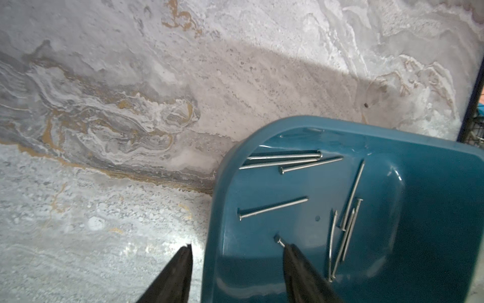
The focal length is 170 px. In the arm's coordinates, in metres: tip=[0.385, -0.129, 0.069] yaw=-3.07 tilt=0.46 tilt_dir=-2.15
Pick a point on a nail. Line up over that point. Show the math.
Nail: pixel (291, 168)
Where the gripper would land: (221, 210)
Offset right in the picture ≈ 0.065 m
Offset up in the picture ≈ 0.030 m
Picture right, in the arm's axes = (cos(yaw), sin(yaw)) = (cos(-3.07), sin(-3.07)) = (-0.997, -0.072)
Picture up, in the arm's axes = (-sin(yaw), cos(yaw)) = (0.072, -0.997)
Move = offset right × picture right + offset up × picture up = 0.065 × (-0.997, -0.072) + 0.030 × (0.072, -0.997) = (-0.063, -0.035) m
New position = tip + move = (0.385, -0.129) + (-0.063, -0.035) = (0.322, -0.164) m
Length of the move = √((-0.063)² + (-0.035)²) = 0.072 m
Lined up before moving (within 0.02 m)? 0.072 ≥ 0.02, so no
